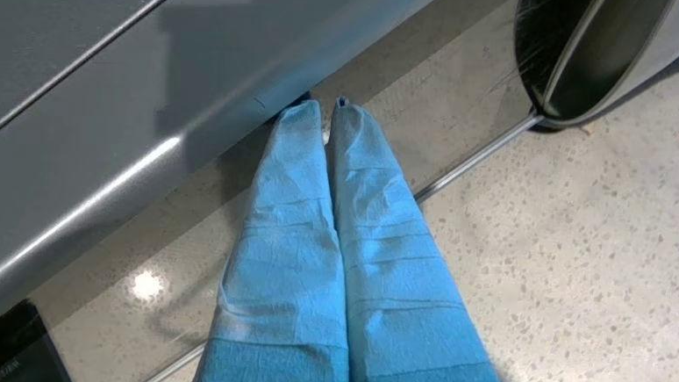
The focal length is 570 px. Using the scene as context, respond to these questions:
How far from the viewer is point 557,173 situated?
0.361 m

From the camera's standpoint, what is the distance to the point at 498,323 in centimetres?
35.5

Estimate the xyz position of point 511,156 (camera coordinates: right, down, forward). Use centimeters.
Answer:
(10.5, -2.2, 36.8)

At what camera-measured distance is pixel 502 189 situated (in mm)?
365

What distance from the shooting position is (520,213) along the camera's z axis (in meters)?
0.361

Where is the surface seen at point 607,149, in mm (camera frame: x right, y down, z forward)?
(158, -25, 359)

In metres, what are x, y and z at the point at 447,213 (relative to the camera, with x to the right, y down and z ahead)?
(0.066, 0.014, 0.369)

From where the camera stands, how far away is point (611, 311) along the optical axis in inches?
13.64

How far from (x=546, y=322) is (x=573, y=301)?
20 millimetres

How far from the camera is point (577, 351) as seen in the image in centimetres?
34.6

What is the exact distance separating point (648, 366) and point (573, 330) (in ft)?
0.133

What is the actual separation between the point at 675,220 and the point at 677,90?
78 mm

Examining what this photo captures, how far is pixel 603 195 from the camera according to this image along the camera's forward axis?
0.355 metres

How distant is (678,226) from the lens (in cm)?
34.7

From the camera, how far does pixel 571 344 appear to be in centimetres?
34.7
